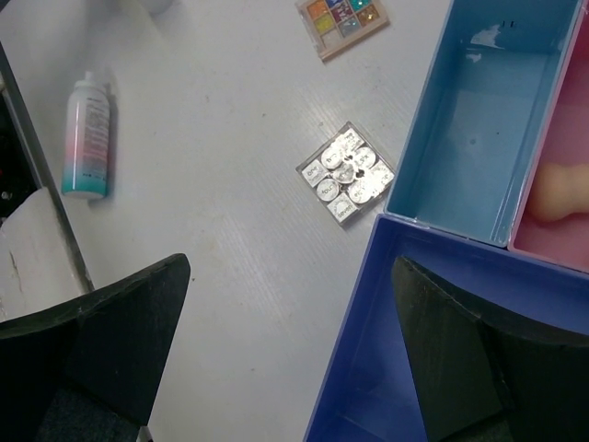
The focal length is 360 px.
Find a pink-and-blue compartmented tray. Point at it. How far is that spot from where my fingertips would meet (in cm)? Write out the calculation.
Where the fingertips would meet: at (288, 264), depth ~ 14.9 cm
Pink-and-blue compartmented tray: at (479, 129), depth ~ 28.3 cm
Forward = object depth - fingertip depth = 28.3 - 14.9 = 13.4 cm
Right of the fingertips ~ 14.5 cm
Down from the fingertips ~ -8.9 cm
Distance = sqrt(forward**2 + right**2 + down**2) = sqrt(13.4**2 + 14.5**2 + (-8.9)**2) = 21.7 cm
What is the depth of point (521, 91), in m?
0.275
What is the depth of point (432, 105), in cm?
26.6
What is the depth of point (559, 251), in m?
0.251
